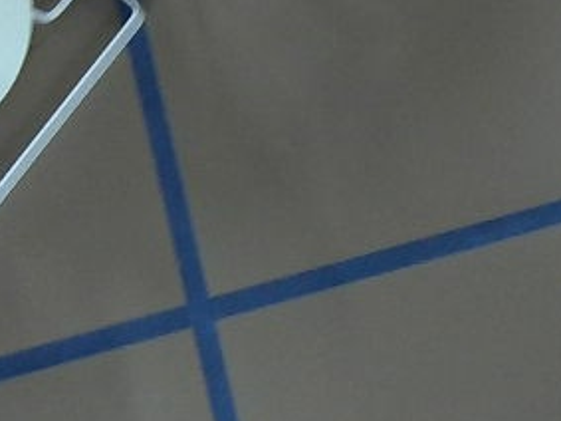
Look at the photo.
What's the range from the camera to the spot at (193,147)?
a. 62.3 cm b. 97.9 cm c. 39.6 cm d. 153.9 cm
c
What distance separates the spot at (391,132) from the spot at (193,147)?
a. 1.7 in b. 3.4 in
b
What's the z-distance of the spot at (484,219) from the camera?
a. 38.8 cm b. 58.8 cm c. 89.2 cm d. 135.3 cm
a
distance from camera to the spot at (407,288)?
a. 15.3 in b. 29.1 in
a
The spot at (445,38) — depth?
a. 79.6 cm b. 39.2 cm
b
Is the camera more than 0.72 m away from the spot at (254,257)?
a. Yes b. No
b
